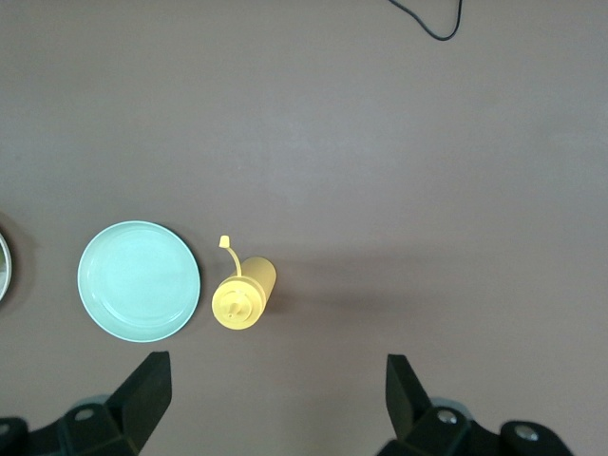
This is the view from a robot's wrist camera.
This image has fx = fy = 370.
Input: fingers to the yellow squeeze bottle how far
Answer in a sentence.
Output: From the end effector fingertips to the yellow squeeze bottle it is 0.279 metres.
